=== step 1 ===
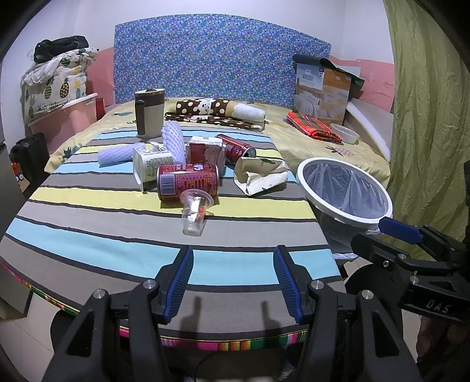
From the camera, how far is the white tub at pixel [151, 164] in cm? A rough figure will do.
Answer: 26 cm
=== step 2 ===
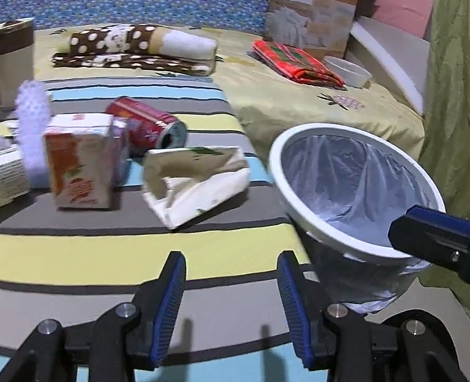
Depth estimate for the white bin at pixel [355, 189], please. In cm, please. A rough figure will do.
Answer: 43 cm
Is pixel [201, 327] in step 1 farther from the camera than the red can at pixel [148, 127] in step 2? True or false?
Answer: False
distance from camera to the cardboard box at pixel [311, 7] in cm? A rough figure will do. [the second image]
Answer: 99 cm
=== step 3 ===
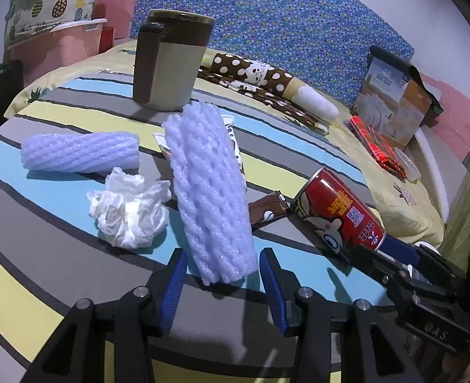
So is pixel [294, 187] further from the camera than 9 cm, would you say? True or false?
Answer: True
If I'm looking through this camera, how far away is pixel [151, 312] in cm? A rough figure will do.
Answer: 6 cm
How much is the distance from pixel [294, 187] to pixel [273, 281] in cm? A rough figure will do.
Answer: 15 cm
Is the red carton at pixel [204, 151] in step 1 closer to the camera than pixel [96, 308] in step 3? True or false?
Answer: False
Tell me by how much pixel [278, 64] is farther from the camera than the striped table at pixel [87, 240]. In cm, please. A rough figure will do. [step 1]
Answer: 102 cm
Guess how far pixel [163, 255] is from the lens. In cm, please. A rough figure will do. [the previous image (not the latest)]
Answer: 19 cm
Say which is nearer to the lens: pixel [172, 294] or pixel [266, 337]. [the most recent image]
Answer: Pixel [172, 294]
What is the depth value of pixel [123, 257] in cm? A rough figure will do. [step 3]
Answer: 11 cm
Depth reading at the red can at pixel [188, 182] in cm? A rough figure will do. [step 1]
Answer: 24 cm
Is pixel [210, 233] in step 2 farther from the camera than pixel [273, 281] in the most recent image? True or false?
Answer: True
